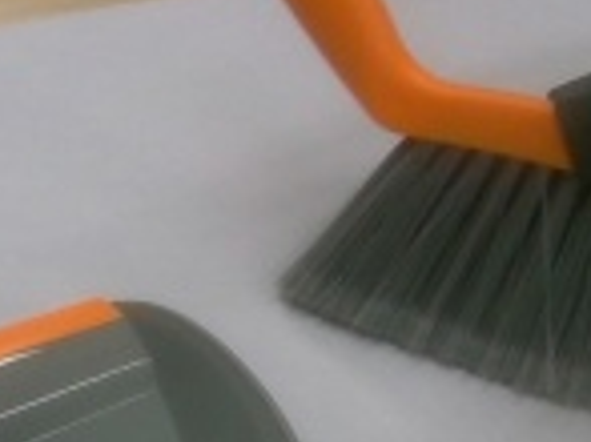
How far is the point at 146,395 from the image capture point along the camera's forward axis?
225 mm

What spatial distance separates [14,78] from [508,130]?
0.685ft

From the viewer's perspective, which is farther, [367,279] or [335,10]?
[367,279]

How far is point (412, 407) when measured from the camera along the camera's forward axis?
246mm

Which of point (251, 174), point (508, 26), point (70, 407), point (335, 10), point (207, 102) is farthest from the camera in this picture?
point (508, 26)

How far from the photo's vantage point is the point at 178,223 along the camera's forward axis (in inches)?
11.69

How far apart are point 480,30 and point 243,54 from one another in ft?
0.45

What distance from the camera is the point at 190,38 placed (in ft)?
1.36

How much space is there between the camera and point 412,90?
252mm

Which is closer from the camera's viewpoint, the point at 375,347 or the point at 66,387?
the point at 66,387

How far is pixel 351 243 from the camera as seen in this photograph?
0.28 meters

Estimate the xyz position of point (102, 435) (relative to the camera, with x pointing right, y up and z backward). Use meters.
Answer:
(-0.049, -0.054, -0.213)

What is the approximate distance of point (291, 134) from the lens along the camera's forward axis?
358mm

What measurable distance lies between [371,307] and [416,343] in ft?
0.06

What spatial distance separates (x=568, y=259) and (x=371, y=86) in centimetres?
7.8

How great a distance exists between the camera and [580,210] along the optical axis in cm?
26.9

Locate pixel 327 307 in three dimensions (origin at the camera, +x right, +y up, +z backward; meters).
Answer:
(0.009, -0.027, -0.271)

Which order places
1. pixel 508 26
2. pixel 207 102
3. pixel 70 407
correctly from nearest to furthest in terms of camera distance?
pixel 70 407, pixel 207 102, pixel 508 26

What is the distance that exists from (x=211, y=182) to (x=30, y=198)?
66 mm

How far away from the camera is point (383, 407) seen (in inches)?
9.62

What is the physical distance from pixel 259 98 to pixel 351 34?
129 millimetres

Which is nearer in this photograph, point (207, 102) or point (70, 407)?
point (70, 407)

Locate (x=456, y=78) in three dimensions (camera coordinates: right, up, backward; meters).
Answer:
(0.072, 0.065, -0.426)
